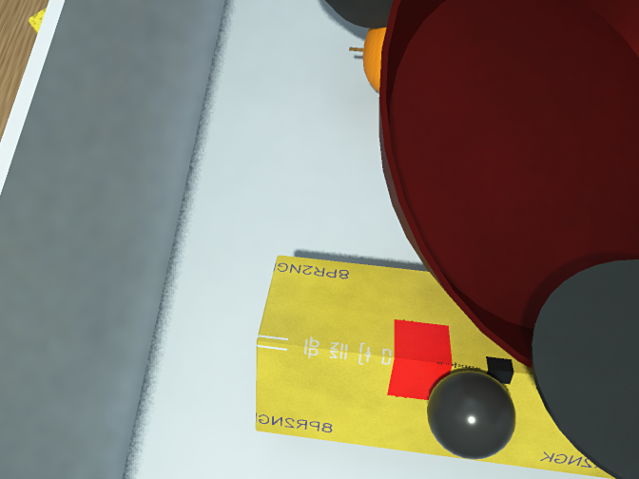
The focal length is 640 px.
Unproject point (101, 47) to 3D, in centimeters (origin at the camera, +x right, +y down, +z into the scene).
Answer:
(-9.8, -8.6, 28.2)

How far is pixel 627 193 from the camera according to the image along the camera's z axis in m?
0.35

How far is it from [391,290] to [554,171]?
10.5cm

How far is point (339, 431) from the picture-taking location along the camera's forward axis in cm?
34.9

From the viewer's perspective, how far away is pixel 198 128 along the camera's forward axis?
1.551 ft

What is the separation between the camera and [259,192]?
453mm

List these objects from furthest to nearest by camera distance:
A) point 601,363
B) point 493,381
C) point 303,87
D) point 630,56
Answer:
point 303,87, point 630,56, point 493,381, point 601,363

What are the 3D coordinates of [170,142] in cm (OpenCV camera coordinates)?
(-9.6, -6.3, 40.7)

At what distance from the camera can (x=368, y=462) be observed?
38.6 cm

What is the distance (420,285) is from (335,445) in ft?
0.38

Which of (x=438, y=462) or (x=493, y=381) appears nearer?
(x=493, y=381)

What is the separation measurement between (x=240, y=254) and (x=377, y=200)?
0.10 metres

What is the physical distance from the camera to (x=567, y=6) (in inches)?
14.02

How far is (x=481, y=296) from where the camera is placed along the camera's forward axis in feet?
1.02

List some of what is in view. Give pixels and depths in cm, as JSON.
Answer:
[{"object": "ball", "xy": [471, 414], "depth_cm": 28.2}]

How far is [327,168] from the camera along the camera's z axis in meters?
0.46

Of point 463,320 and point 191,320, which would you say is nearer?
point 463,320

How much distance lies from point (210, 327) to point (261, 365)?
0.10 metres
